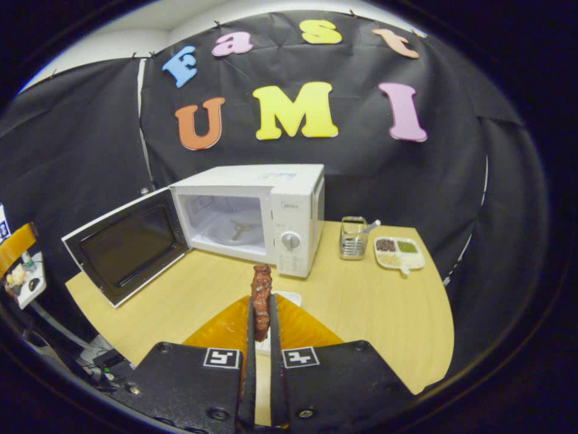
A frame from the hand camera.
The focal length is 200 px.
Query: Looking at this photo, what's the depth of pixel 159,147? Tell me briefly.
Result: Roughly 82.9 cm.
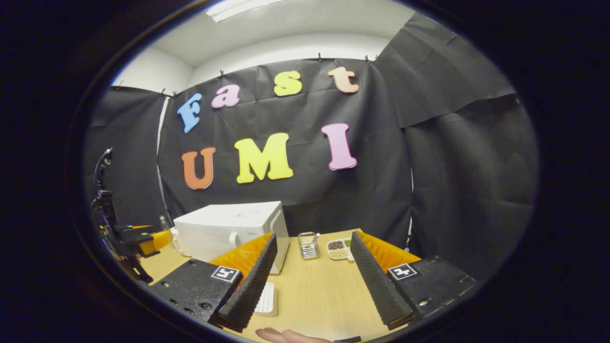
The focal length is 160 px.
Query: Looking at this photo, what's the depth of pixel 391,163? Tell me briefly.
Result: Roughly 79.1 cm.
